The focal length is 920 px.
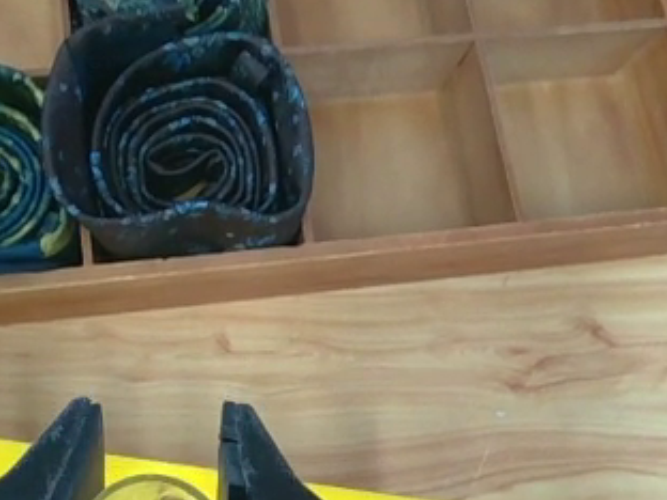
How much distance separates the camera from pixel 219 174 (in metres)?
0.374

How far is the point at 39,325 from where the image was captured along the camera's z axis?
367 millimetres

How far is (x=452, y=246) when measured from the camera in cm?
36.4

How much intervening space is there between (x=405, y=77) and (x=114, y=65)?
0.139 metres

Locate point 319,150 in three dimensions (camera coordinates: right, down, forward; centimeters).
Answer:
(-0.8, -4.4, 41.3)

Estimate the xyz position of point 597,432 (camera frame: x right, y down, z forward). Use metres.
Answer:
(0.109, 0.077, 0.399)

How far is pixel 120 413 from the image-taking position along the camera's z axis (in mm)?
362

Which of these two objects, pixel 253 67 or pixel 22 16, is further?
pixel 22 16

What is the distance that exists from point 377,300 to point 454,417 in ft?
0.192

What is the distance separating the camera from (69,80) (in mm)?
306

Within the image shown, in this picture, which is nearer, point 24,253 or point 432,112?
point 24,253

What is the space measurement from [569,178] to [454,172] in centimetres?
5.4

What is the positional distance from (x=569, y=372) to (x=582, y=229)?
0.067 meters

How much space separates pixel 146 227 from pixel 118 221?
0.46 inches

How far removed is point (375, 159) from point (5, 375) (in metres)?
0.185

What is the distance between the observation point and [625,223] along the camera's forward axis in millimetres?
381

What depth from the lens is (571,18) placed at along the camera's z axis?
46.1cm

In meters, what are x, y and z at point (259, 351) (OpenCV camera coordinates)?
(-0.032, 0.042, 0.382)

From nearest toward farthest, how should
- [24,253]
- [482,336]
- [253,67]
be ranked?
[24,253] < [253,67] < [482,336]

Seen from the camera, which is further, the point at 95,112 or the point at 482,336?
the point at 482,336

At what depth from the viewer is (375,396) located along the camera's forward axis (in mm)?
385

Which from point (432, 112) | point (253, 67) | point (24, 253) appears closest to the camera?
point (24, 253)

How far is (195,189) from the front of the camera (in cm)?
37.8
